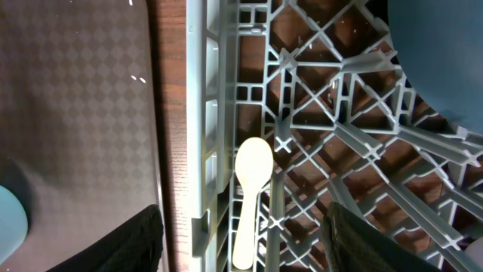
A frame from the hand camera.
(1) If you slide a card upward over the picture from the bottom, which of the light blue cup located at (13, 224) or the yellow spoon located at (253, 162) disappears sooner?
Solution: the light blue cup
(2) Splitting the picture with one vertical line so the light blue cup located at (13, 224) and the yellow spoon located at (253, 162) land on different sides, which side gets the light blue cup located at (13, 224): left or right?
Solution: left
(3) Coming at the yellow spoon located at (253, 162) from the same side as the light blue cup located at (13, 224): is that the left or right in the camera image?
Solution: left
